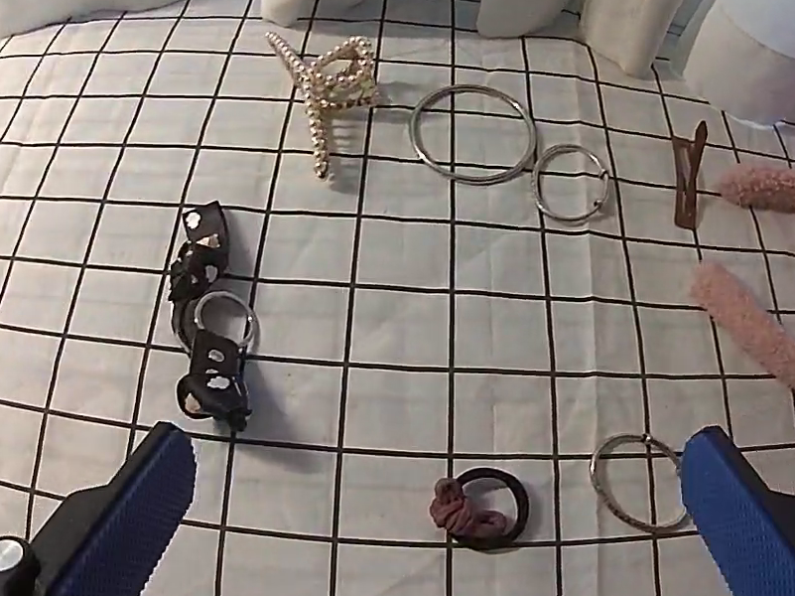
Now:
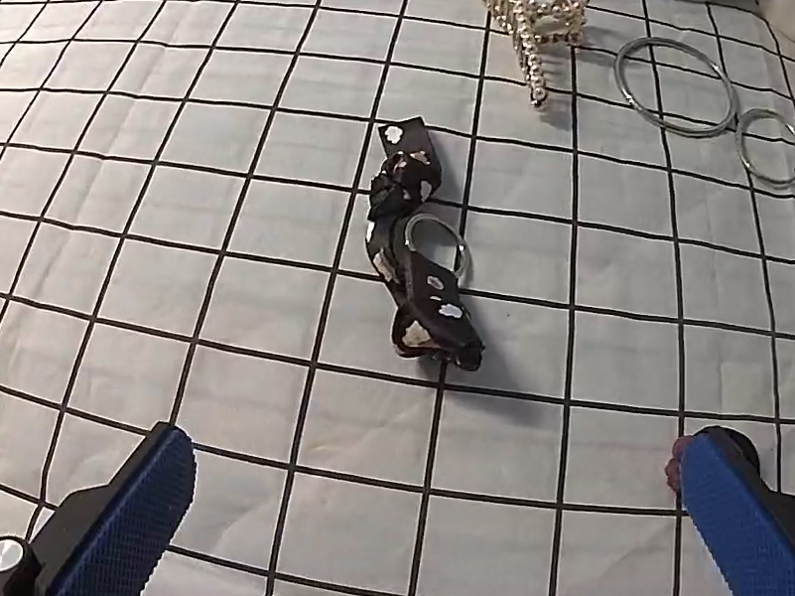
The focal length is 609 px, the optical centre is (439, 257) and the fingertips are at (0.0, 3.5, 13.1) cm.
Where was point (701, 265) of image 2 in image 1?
[477, 314]
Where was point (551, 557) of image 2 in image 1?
[329, 584]
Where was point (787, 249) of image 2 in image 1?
[576, 287]
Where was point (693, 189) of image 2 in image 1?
[476, 238]
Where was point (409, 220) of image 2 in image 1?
[200, 299]
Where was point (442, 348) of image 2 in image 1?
[213, 414]
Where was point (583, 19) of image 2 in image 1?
[373, 82]
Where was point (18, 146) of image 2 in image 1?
out of view
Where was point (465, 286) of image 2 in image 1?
[252, 353]
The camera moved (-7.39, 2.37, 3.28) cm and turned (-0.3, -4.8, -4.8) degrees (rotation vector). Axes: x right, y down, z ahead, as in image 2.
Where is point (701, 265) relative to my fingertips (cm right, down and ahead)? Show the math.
Same point in image 1: (477, 314)
Lens distortion: too large to triangulate
Depth ≈ 24.6 cm
Right of the camera ≈ 11.3 cm
Down from the camera ≈ 0.3 cm
From the fingertips = (right, down, depth) - fingertips = (11.3, 0.3, 24.6) - (0.0, 3.5, 13.1) = (11.3, -3.2, 11.5) cm
Between the fingers? no
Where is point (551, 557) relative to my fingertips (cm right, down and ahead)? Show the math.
Same point in image 1: (329, 584)
Lens distortion: too large to triangulate
Depth ≈ 18.6 cm
Right of the camera ≈ 3.8 cm
Down from the camera ≈ 10.1 cm
From the fingertips = (right, down, depth) - fingertips = (3.8, 10.1, 18.6) - (0.0, 3.5, 13.1) = (3.8, 6.6, 5.5) cm
Between the fingers? no
